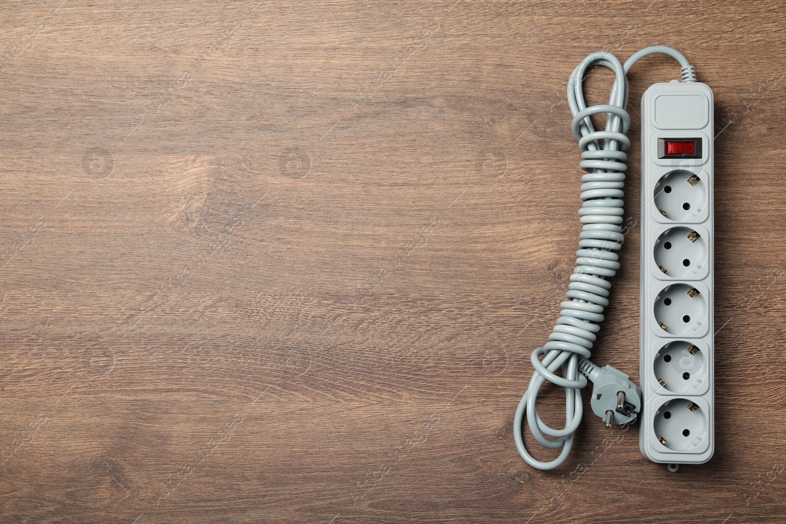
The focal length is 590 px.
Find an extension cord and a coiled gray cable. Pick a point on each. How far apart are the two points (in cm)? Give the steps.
Extension cord: pixel (604, 265), depth ≈ 42.9 cm
Coiled gray cable: pixel (589, 253), depth ≈ 43.5 cm
Gap across the image ≈ 1.3 cm
Depth gap = 43.5 − 42.9 = 0.6 cm
Total distance = √(gap across the image² + depth gap²) = √(1.3² + 0.6²) = 1.4 cm
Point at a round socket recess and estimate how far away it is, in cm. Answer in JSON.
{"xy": [680, 196], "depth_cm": 45.5}
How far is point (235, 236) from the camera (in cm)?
48.5
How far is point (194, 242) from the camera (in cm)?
48.5
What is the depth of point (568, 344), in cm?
42.9
